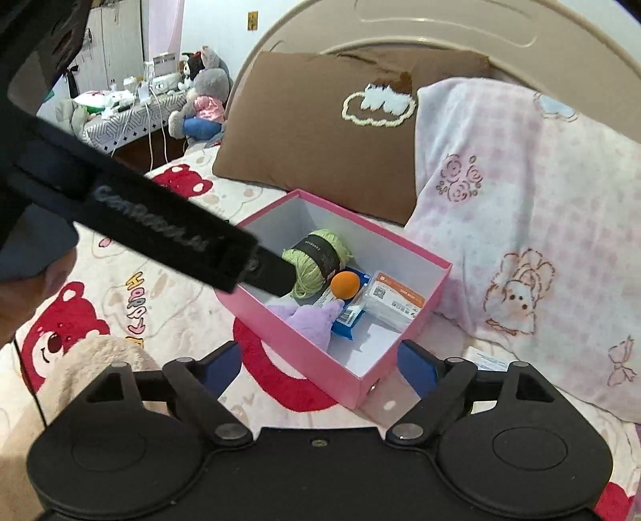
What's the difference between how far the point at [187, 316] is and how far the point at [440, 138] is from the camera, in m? approximately 0.068 m
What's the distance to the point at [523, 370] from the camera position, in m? approximately 0.078 m
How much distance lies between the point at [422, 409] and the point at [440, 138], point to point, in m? approximately 0.407 m
